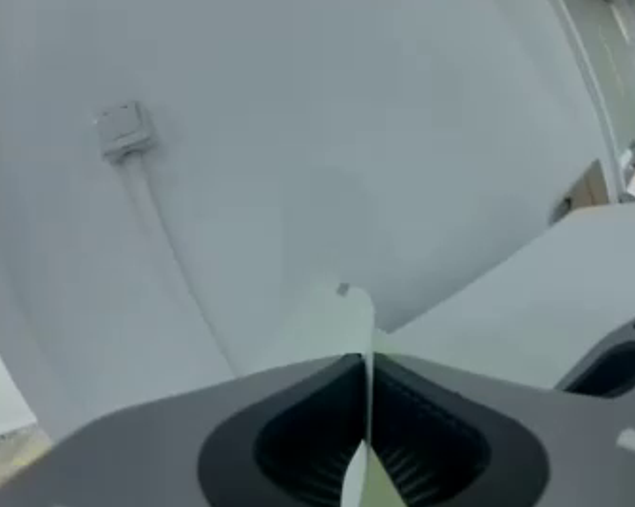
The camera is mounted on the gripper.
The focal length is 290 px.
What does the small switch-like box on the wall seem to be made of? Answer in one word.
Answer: Plastic
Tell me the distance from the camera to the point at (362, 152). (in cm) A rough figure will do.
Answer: The depth is 56 cm.
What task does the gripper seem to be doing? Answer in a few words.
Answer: Holding a thin, pale sheet
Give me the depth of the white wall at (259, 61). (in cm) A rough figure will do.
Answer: 49 cm, roughly.
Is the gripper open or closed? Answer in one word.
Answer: Closed
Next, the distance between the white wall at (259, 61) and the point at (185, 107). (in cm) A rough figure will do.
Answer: My estimate is 17 cm.
